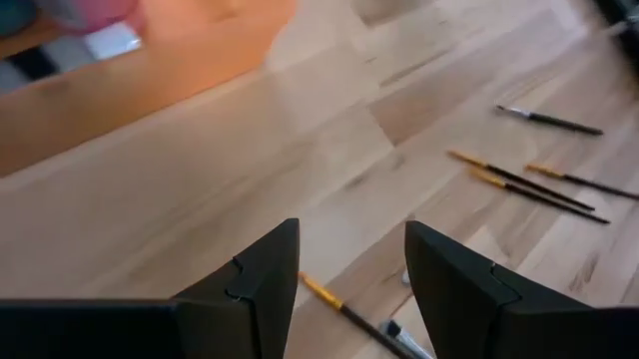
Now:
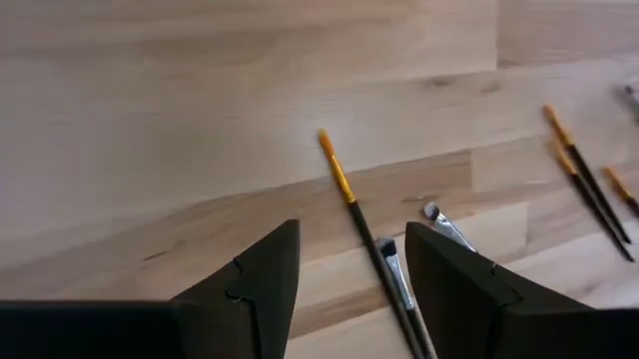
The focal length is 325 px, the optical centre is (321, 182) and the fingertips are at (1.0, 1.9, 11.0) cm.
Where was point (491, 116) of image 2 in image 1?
[412, 180]
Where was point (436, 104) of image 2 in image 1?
[366, 194]
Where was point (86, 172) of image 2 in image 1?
out of view
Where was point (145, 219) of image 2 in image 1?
out of view
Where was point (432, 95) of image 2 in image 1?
[360, 189]
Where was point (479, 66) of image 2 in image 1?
[381, 152]
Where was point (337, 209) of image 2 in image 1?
[333, 318]
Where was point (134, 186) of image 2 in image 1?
out of view
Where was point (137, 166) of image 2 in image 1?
out of view
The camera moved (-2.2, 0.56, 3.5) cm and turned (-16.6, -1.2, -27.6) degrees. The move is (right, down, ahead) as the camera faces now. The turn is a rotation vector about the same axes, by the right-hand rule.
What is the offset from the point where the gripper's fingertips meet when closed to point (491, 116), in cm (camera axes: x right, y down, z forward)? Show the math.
Match in image 1: (412, 180)
Lens distortion: small
With the camera's turn undone = (412, 180) rotated by (16.6, 1.2, 27.6) degrees = (434, 133)
Parallax in x = 434 - 491 = -57 px
Pixels from centre = 434 - 321 = 113 px
Depth = (focal length × move right - pixels from centre × move ahead) / parallax = (325 × (-2.2) - 113 × 3.5) / (-57) = (-715 - 395.5) / (-57) = -1110.5 / (-57) = 19.5 cm
Right of the camera = (x - centre x) × depth / focal length = (491 - 321) × 19.5 / 325 = 10.2 cm
Down from the camera = (y - centre y) × depth / focal length = (116 - 182) × 19.5 / 325 = -4.0 cm
From the fingertips = (right, down, depth) - fingertips = (10.2, -4.0, 19.5) - (1.0, 1.9, 11.0) = (9.2, -5.9, 8.5) cm
Between the fingers? no
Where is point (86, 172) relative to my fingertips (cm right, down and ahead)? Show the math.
Match in image 1: out of view, so can't triangulate
Depth by eye ≈ 12.6 cm
Right of the camera ≈ -9.3 cm
Down from the camera ≈ -0.4 cm
From the fingertips = (right, down, depth) - fingertips = (-9.3, -0.4, 12.6) - (1.0, 1.9, 11.0) = (-10.3, -2.3, 1.6) cm
Between the fingers? no
